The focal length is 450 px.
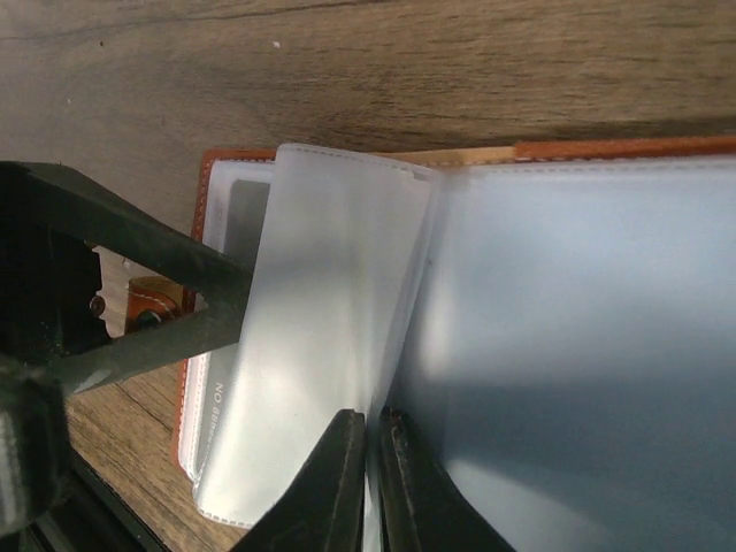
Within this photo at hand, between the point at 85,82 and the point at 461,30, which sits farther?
the point at 85,82

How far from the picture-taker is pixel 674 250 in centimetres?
6.8

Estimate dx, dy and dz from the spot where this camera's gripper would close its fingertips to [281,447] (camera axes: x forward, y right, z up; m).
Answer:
(0.012, -0.022, -0.007)

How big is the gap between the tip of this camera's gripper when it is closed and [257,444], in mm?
33

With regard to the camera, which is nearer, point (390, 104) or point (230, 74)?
point (390, 104)

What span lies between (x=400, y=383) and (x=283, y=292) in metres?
0.035

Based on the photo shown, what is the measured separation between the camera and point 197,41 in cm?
14.8

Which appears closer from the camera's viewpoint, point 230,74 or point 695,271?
point 695,271

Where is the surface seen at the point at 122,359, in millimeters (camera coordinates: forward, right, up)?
(118, -65, -22)

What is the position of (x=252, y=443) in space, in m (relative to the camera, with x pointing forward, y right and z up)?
(0.110, -0.028, -0.041)

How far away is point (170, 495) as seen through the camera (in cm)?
15.6

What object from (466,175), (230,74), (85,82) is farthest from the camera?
(85,82)

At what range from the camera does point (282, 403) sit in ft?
0.348

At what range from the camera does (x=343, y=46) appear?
0.112 m

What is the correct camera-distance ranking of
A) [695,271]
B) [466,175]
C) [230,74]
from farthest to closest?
[230,74] → [466,175] → [695,271]

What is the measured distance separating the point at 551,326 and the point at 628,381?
0.014 m

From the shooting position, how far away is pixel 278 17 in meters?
0.125

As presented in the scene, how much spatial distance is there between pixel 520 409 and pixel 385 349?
2.8 cm

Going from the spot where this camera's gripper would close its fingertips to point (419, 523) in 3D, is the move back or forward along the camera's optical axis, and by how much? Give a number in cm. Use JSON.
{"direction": "back", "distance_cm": 4.1}

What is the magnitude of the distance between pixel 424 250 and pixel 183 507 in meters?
0.128

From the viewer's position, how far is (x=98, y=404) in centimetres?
18.8

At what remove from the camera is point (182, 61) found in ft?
0.500

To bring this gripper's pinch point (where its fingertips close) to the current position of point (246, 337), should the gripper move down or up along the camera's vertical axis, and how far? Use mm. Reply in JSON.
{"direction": "up", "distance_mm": 19}

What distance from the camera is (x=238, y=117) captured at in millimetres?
135

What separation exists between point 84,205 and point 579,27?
11.7cm

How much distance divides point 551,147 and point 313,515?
0.071m

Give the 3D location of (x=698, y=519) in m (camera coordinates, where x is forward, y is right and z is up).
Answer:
(0.067, 0.050, -0.037)
